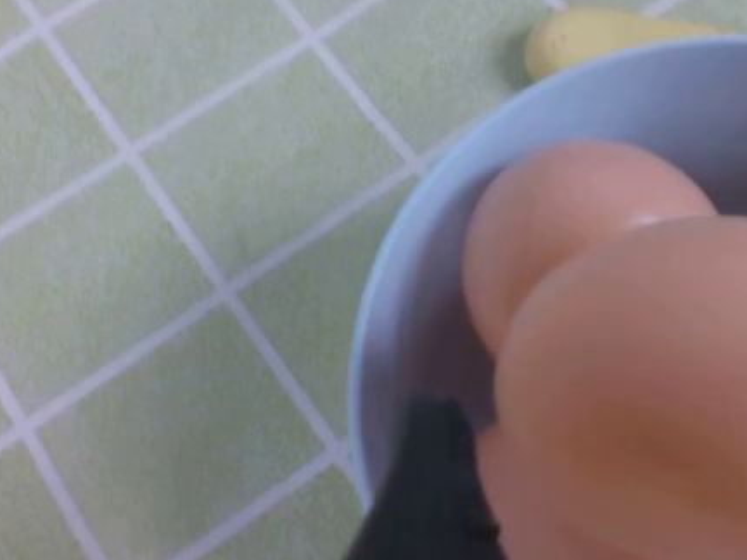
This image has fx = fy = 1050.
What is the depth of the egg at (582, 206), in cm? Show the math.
Actual size ~ 3.7 cm
Endpoints: (464, 283), (659, 158)
Size in pixels = sqrt((659 - 464)**2 + (283 - 158)**2) = 232 px
Distance = focal length * actual size / size in pixels = 1050 * 3.7 / 232 = 16.7 cm
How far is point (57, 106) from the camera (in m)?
0.254
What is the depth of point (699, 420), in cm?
12.7
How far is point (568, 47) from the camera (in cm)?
23.4
